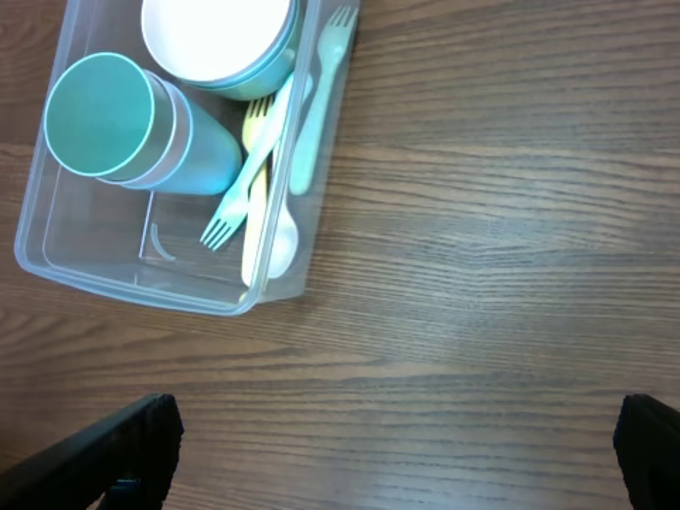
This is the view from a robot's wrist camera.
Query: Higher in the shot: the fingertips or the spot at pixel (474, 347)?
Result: the spot at pixel (474, 347)
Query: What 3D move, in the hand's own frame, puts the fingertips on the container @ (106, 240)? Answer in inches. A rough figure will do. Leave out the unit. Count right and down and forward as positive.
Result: [-9, 3, 10]
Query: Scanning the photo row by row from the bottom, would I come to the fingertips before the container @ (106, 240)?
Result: yes
